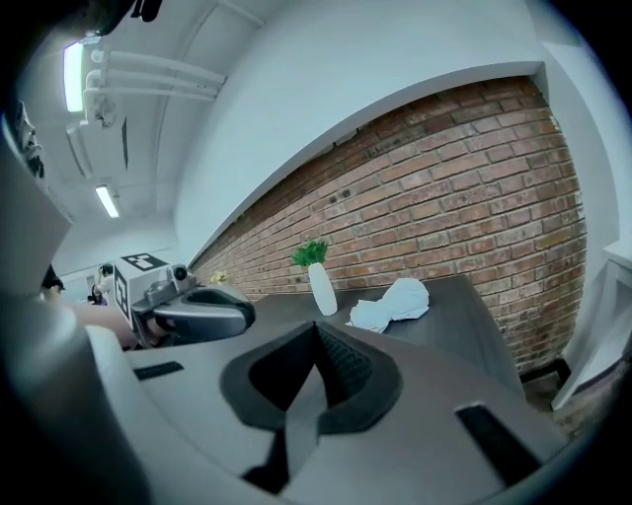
The distance from the camera to the surface at x=444, y=331 is 25.1 cm.
The surface at x=276, y=152 lies at roughly 64.5 cm from the camera.
From the lens, the surface at x=446, y=254 is about 45.9 cm away.
Between the surface at x=285, y=300 and the surface at x=342, y=133, the distance is 92.9 cm.
Between the surface at x=285, y=300 and the surface at x=342, y=133, the greater distance from the camera belongs to the surface at x=285, y=300.
The distance between the camera and the surface at x=383, y=253 comes out to 60.3 cm.
The surface at x=352, y=128 has a depth from the camera of 49.9 cm.
Measured point to point, the surface at x=444, y=331 and the surface at x=352, y=128 are 73.6 cm apart.
